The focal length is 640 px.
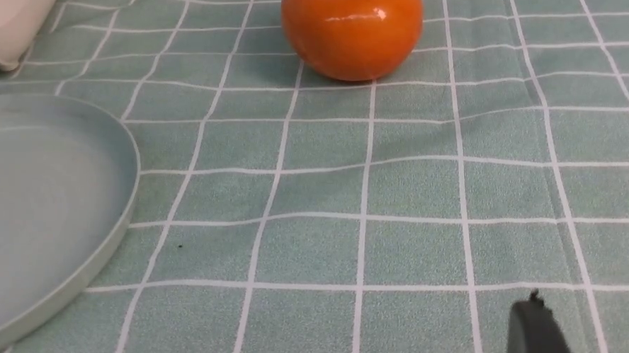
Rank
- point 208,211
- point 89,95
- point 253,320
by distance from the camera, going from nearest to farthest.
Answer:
point 253,320
point 208,211
point 89,95

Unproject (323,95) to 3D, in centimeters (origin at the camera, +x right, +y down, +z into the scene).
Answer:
(0.5, -5.0, 39.2)

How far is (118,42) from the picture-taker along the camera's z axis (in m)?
0.468

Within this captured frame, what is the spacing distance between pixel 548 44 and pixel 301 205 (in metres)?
0.206

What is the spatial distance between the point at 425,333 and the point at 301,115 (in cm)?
16.7

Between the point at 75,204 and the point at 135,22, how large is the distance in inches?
7.88

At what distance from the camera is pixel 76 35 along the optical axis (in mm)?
481

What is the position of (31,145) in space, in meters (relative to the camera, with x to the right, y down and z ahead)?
(-0.161, -0.018, 0.378)

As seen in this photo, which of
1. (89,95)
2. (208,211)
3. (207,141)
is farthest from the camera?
(89,95)

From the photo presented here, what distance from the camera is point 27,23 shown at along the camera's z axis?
43.8 cm

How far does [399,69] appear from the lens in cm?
40.5

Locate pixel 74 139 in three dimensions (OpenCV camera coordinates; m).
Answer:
(-0.135, -0.021, 0.375)

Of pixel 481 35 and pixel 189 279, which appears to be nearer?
pixel 189 279

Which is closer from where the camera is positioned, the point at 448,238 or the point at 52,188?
the point at 448,238

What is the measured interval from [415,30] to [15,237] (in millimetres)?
242

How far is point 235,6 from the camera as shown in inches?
19.49

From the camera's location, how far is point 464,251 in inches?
11.22

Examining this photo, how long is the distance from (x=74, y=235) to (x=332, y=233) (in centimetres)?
12.5

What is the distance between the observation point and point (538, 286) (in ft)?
0.873

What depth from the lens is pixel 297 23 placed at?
37.7 centimetres

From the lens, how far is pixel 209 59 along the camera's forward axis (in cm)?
43.9

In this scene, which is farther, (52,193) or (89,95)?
(89,95)
